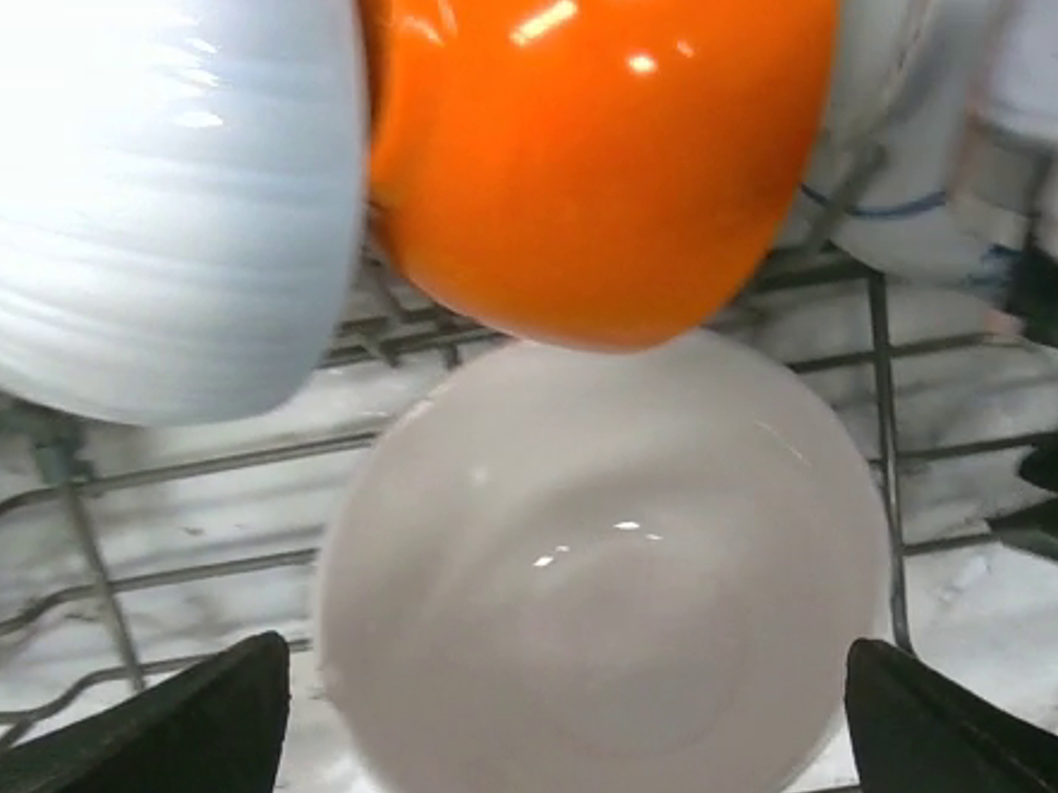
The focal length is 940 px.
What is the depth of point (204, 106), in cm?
12.7
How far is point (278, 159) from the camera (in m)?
0.134
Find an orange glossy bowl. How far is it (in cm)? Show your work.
Position in the image: (597, 118)
Endpoints: (372, 150), (810, 150)
Span in the image = 810 - 372 = 438 px
Actual span ≈ 6.8 cm
Depth = focal length × actual span / span in the image = 940 × 6.8 / 438 = 14.6 cm
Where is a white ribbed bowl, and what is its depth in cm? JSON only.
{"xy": [104, 149], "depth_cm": 12.6}
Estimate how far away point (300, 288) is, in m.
0.147
